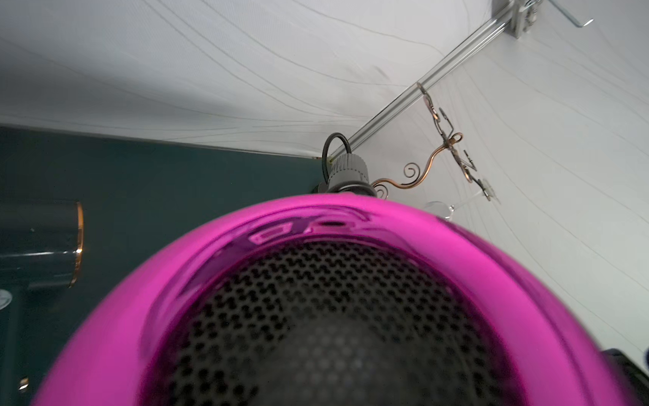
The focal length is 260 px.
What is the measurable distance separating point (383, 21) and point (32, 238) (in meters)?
0.509

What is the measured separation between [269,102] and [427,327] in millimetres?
467

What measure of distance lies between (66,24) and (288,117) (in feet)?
1.138

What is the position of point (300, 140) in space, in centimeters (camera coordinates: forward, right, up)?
(64.9, -6.1, 15.0)

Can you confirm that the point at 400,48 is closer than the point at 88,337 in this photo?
No

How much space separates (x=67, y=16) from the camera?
0.747ft

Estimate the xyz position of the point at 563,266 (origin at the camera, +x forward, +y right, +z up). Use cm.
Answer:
(58.0, 55.0, -13.6)

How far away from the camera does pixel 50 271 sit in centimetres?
21.0

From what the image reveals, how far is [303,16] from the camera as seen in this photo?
13.76 inches

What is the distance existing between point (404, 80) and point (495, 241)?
0.454 meters

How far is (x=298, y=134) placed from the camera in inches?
24.50

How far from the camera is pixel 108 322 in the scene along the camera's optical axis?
62mm

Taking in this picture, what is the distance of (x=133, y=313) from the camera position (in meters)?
0.063

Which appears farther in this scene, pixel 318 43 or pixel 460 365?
pixel 318 43

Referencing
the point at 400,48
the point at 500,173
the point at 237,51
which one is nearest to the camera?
the point at 237,51

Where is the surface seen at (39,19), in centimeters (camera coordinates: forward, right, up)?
(22.0, -24.4, 14.7)

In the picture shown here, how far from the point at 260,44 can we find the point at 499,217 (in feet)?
2.133

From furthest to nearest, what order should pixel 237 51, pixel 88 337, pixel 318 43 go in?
pixel 318 43 → pixel 237 51 → pixel 88 337

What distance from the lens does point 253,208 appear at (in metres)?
0.082

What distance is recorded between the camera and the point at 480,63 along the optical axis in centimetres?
63.9

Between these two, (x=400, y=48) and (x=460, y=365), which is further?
(x=400, y=48)

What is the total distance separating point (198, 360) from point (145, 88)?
37.2 centimetres

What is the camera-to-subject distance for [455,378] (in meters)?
0.063
